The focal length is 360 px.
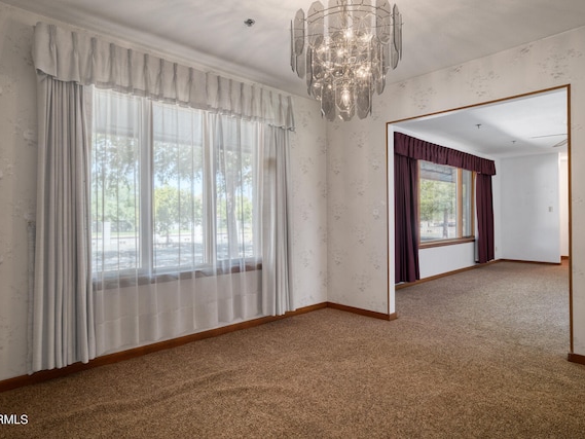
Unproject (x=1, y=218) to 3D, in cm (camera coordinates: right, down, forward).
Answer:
(-193, -1, 231)

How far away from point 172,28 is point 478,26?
2356 millimetres

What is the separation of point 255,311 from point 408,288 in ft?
9.84

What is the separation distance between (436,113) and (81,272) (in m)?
3.49

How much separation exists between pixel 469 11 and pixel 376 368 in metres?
2.67

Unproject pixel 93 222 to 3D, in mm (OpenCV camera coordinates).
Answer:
(-1504, 24, 2637)

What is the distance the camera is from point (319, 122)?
4472mm

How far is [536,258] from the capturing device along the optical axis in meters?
8.26

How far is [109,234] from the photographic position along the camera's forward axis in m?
2.71

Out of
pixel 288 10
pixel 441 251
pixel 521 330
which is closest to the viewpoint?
pixel 288 10

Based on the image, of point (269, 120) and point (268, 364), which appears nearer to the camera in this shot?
point (268, 364)

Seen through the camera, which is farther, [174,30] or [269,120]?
[269,120]

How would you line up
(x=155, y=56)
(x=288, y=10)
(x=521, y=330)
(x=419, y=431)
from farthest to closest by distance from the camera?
(x=521, y=330) > (x=155, y=56) > (x=288, y=10) > (x=419, y=431)

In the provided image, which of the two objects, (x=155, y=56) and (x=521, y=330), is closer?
(x=155, y=56)

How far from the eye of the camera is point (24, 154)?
2402mm

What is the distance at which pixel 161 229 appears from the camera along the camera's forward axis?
3003 millimetres

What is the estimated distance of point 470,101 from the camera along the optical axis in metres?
3.40

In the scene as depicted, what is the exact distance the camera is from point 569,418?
2.04 meters

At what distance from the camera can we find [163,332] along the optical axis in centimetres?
306

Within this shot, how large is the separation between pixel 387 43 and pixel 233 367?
7.98 feet

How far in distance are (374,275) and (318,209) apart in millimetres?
1041

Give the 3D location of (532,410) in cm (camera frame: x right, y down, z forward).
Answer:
(140, 112, 212)

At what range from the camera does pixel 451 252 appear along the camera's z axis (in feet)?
23.1
